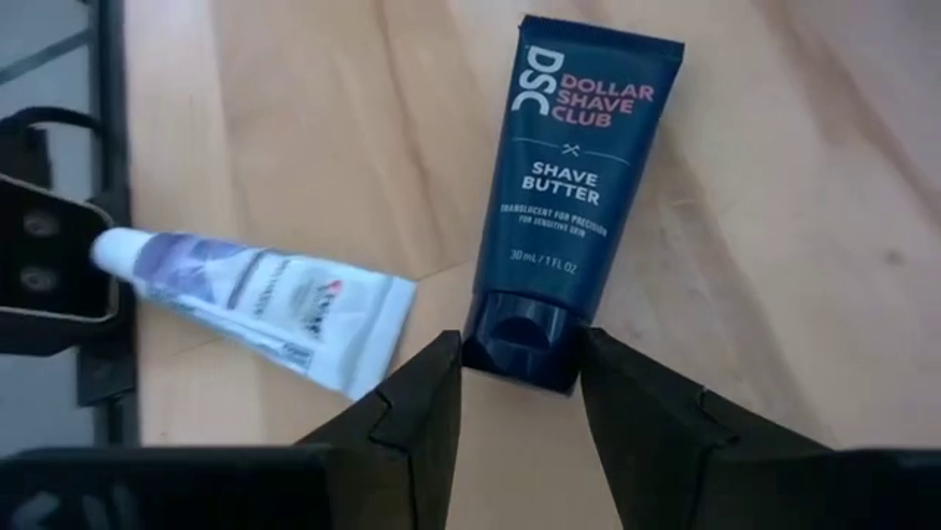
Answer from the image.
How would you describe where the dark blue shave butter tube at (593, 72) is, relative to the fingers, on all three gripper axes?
Right 0.02 meters; up 0.06 meters; forward 0.04 meters.

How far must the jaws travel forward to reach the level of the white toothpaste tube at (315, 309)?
0.03 meters.

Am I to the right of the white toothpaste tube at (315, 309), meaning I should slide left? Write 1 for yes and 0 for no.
1

